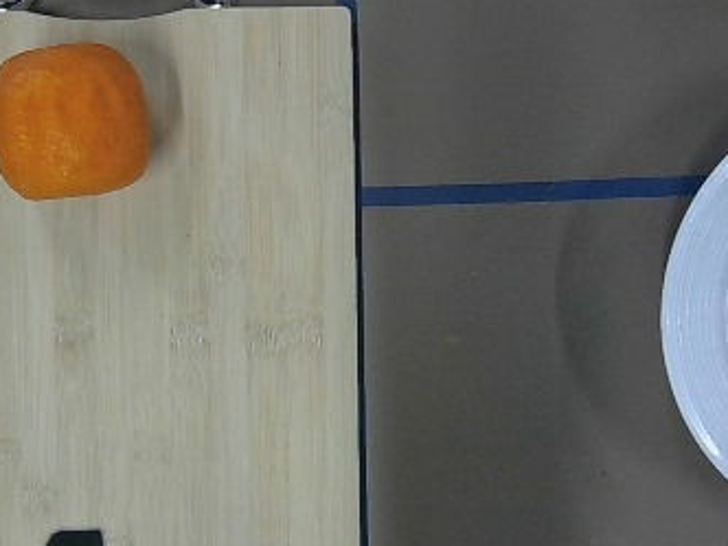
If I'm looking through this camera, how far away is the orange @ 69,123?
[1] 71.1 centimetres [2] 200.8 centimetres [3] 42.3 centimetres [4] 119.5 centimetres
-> [3]
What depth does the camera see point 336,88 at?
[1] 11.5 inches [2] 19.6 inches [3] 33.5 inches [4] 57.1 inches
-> [2]
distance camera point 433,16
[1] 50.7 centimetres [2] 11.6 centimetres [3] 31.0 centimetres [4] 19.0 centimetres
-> [1]
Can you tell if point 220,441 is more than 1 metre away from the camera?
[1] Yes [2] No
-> [2]
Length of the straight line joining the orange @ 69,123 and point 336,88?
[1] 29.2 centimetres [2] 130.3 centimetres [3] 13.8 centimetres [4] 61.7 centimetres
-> [3]
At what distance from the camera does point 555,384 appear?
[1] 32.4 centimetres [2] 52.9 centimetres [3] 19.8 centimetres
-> [2]
